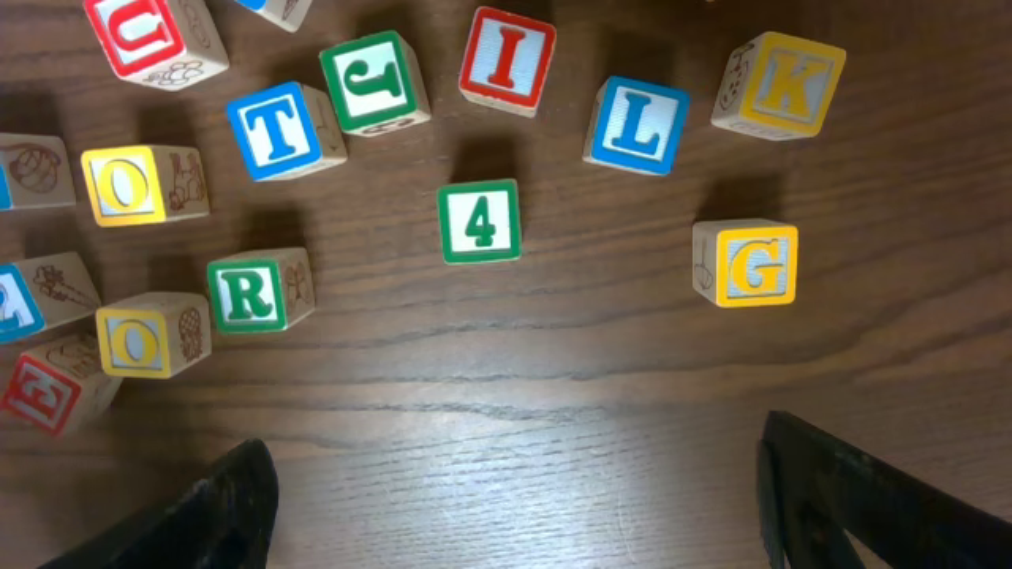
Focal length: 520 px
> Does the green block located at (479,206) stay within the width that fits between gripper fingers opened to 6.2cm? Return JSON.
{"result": true}
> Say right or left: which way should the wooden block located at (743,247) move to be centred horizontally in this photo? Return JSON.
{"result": "left"}
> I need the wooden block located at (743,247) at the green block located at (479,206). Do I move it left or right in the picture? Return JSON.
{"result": "left"}
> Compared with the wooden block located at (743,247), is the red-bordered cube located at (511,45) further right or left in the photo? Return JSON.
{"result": "left"}
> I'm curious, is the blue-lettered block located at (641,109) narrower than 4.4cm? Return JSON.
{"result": true}
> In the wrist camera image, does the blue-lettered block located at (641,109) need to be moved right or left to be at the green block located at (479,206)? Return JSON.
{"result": "left"}
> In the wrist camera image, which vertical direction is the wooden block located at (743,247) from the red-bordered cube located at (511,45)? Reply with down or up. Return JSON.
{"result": "down"}
